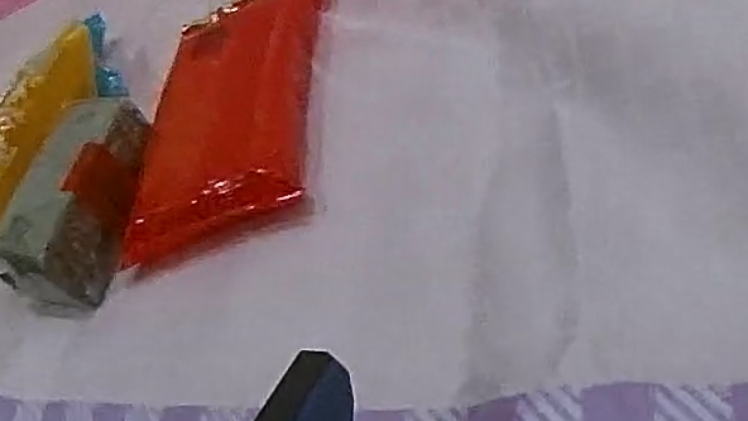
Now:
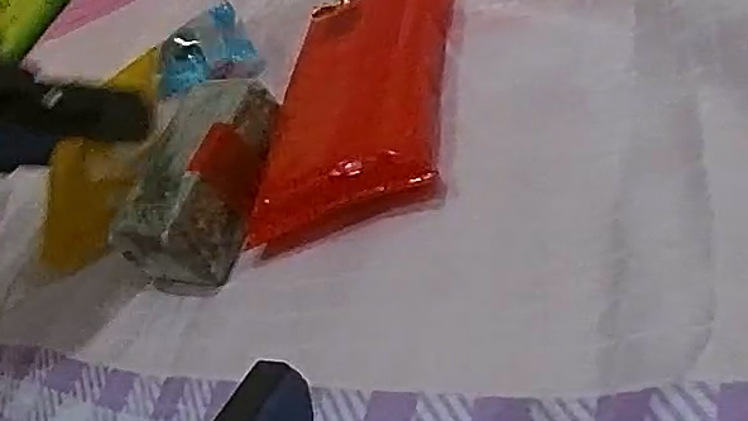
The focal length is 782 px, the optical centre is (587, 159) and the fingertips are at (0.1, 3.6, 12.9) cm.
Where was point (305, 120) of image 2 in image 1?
[176, 139]
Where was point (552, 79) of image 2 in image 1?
[417, 94]
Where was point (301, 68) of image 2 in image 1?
[171, 87]
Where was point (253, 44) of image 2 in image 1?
[123, 63]
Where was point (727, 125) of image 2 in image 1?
[588, 137]
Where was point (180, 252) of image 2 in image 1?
[55, 273]
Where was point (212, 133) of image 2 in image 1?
[85, 153]
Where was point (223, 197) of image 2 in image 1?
[97, 217]
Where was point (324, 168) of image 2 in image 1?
[195, 187]
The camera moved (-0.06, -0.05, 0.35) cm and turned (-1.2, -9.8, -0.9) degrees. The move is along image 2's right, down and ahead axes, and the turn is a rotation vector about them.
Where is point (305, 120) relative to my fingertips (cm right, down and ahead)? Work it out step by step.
In image 1: (176, 139)
Lens distortion: too large to triangulate
Estimated depth ~ 21.6 cm
Right of the camera ~ -8.2 cm
Down from the camera ~ -1.1 cm
Offset = (right, down, depth) - fingertips = (-8.2, -1.1, 21.6) - (0.1, 3.6, 12.9) = (-8.3, -4.7, 8.7) cm
Between the fingers? no
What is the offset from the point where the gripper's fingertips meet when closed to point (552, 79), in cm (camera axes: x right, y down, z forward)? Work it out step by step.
In image 1: (417, 94)
Lens distortion: small
Corrected for the turn = (417, 94) rotated by (1.2, 9.8, 0.9) degrees = (554, 77)
Parallax in x = 554 - 552 = 2 px, too small to triangulate
Estimated depth ~ 20.3 cm
Right of the camera = (x - centre x) * depth / focal length = (552 - 587) * 20.3 / 782 = -0.9 cm
Down from the camera = (y - centre y) * depth / focal length = (79 - 159) * 20.3 / 782 = -2.1 cm
Offset = (right, down, depth) - fingertips = (-0.9, -2.1, 20.3) - (0.1, 3.6, 12.9) = (-1.0, -5.7, 7.4) cm
Between the fingers? no
